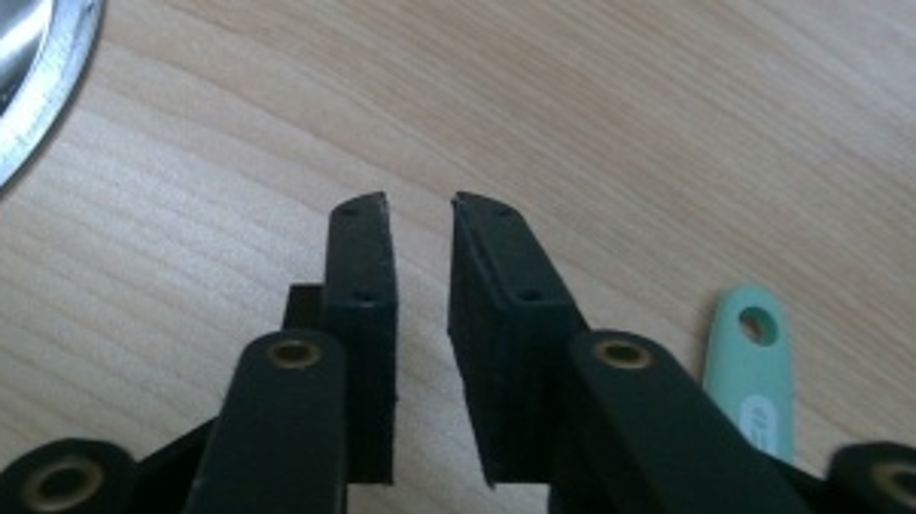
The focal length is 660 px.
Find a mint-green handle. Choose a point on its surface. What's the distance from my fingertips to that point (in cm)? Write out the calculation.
Where the fingertips would meet: at (416, 244), depth ≈ 11.2 cm
Mint-green handle: at (747, 381), depth ≈ 12.7 cm
Forward = object depth - fingertip depth = 12.7 - 11.2 = 1.5 cm
Right of the fingertips ≈ 6.5 cm
Down from the fingertips ≈ 2.7 cm
Distance = √(forward² + right² + down²) = √(1.5² + 6.5² + 2.7²) = 7.2 cm
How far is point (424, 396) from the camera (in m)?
0.128
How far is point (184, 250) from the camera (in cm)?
13.3
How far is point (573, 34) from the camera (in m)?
0.158
